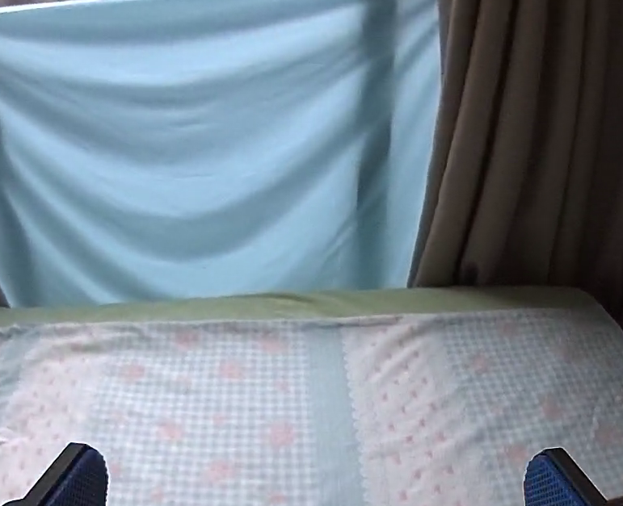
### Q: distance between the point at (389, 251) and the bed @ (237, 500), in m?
0.759 m

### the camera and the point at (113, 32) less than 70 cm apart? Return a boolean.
false

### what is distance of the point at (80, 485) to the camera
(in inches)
3.7 in

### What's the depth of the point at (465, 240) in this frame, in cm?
102.1 cm

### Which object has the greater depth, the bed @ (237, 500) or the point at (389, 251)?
the point at (389, 251)

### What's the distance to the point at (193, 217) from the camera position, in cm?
115.2 cm

